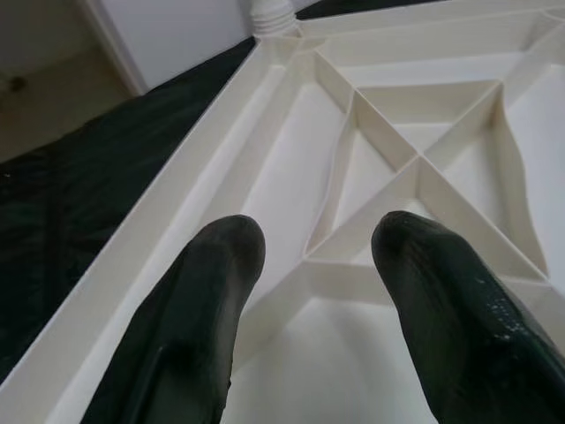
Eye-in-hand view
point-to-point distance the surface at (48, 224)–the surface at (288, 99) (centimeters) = 23.4
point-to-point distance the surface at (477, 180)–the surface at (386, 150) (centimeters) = 5.2
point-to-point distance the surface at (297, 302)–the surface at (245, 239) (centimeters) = 8.0
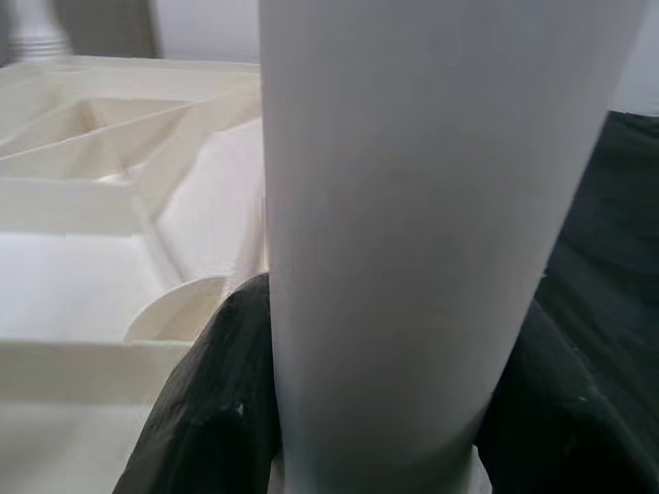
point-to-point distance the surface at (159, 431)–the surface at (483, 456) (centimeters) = 4.8
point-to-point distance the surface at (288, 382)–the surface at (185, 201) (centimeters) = 25.6
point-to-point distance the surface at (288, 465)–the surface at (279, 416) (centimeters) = 0.9
